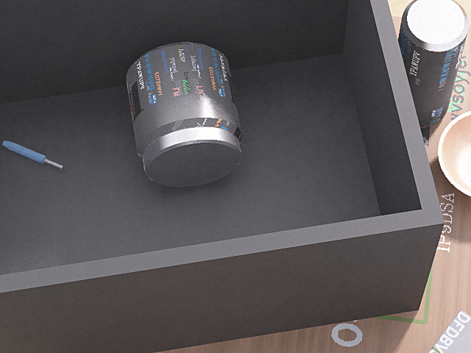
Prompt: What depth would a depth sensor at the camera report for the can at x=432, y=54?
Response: It's about 1129 millimetres away.

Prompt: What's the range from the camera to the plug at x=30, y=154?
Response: It's about 1222 millimetres away.

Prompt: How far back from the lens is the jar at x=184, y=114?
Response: Approximately 1147 millimetres.

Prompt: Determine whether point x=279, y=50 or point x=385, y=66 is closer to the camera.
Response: Point x=385, y=66, by the look of it.

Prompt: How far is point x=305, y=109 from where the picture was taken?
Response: I'd estimate 1248 millimetres.

